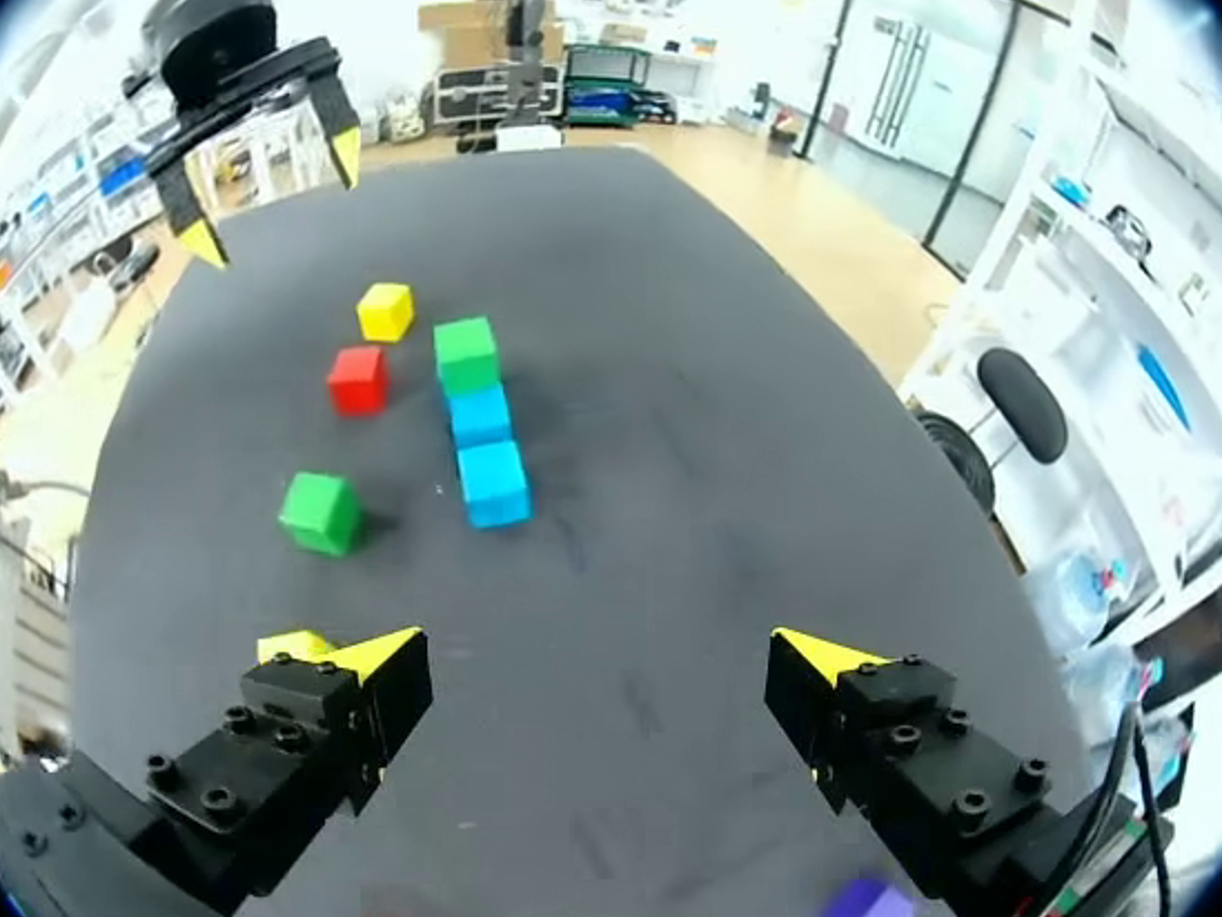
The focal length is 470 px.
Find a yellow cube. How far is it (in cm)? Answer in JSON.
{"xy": [386, 310], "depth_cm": 28.7}
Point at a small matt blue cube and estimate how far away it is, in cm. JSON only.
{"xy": [495, 477], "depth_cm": 22.0}
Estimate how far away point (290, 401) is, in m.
0.268
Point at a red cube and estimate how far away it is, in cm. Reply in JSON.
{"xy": [361, 366], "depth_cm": 25.3}
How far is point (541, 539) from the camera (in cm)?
23.6
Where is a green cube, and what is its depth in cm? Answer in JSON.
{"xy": [464, 343], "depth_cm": 23.0}
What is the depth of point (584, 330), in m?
0.335
